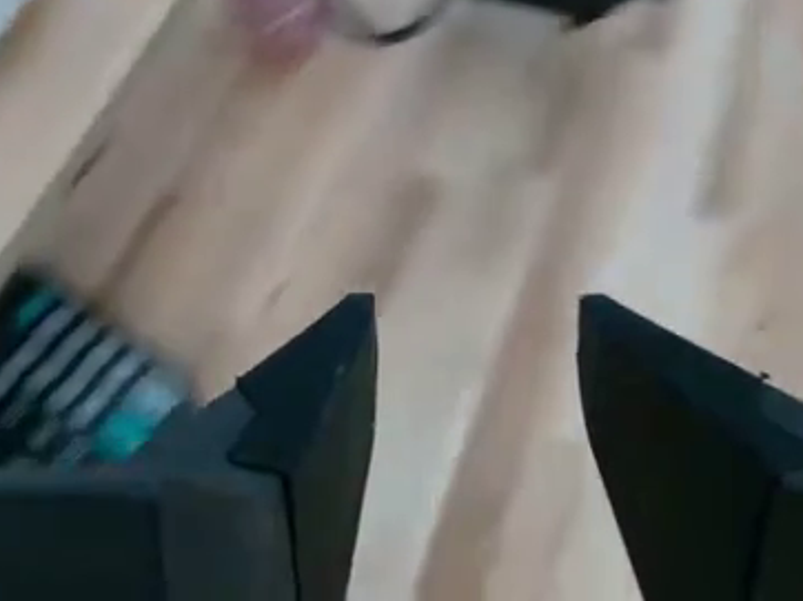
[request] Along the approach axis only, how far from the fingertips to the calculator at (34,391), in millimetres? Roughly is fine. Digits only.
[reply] 204
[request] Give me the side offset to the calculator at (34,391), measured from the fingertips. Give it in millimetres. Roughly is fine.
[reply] left by 199
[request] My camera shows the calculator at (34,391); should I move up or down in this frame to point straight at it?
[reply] down
